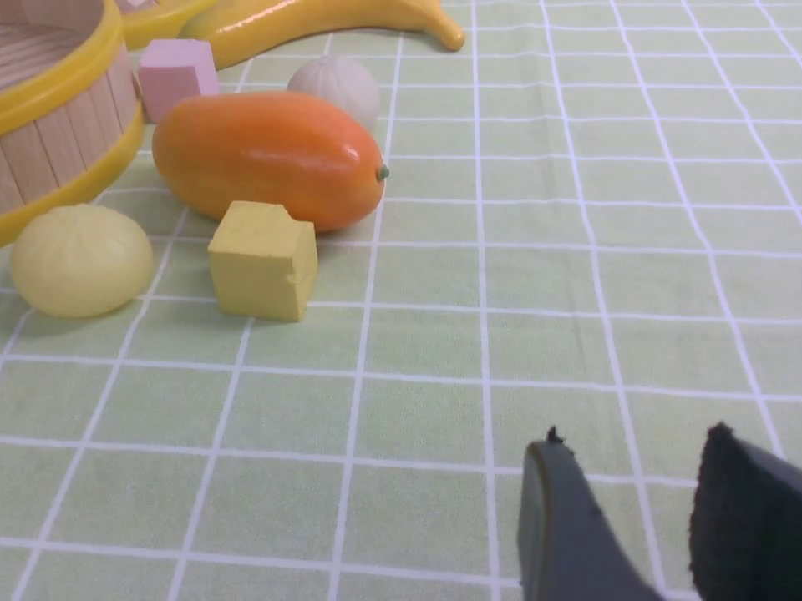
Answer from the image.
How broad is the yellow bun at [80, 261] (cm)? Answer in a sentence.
My estimate is 5.7 centimetres.

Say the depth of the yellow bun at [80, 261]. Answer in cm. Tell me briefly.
Somewhere near 30.5 centimetres.

